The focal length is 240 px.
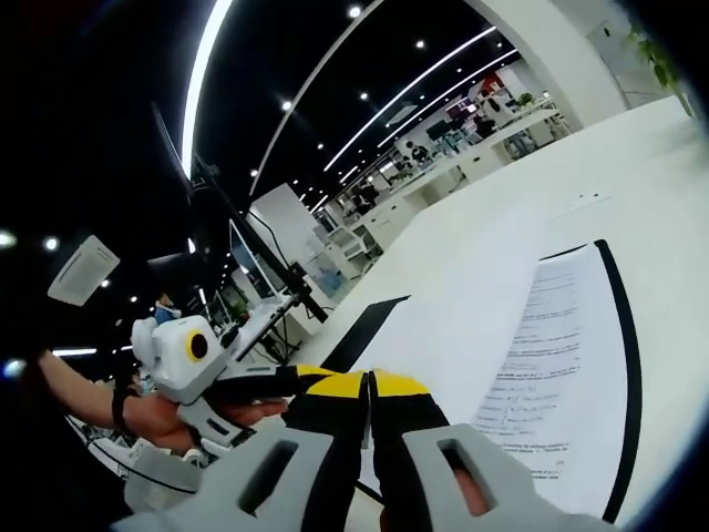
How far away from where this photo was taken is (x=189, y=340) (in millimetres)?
150

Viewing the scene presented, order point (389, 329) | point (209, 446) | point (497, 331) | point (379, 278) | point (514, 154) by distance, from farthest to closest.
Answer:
point (514, 154)
point (379, 278)
point (389, 329)
point (497, 331)
point (209, 446)

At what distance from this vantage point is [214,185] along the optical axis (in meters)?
0.620

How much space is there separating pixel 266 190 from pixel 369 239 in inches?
122.89

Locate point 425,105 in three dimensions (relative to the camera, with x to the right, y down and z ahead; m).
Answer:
(1.692, -4.471, 5.022)

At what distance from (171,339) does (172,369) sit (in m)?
0.025

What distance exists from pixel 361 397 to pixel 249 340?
0.509 metres

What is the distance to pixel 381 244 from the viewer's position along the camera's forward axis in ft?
9.863

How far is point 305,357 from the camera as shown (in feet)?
1.754

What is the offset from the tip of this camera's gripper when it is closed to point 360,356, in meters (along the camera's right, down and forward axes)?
(-0.008, 0.081, 0.252)

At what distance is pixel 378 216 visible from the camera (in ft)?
9.312

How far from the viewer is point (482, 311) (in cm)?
25.5

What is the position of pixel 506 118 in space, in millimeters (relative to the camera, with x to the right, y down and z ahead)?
(2482, -2654, 2839)

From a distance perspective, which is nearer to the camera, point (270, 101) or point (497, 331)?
point (497, 331)

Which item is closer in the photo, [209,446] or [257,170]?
[209,446]

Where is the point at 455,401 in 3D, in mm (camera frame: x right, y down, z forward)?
(83, 117, 176)

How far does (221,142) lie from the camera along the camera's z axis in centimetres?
257.1

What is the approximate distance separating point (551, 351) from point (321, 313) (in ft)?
2.236

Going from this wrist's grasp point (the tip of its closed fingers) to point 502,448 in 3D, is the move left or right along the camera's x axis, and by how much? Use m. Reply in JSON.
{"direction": "right", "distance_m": 0.094}

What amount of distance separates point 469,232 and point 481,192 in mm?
317

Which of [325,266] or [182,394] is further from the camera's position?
[325,266]

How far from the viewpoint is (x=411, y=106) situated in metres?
4.843

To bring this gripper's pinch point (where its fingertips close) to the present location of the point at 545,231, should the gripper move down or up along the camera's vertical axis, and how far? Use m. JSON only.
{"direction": "up", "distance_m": 0.126}

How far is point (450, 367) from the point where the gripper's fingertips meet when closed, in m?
0.134

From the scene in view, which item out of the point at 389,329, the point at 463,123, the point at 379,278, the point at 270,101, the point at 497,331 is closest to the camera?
the point at 497,331

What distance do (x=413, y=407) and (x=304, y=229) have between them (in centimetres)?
482.4

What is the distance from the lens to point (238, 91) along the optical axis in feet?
6.393
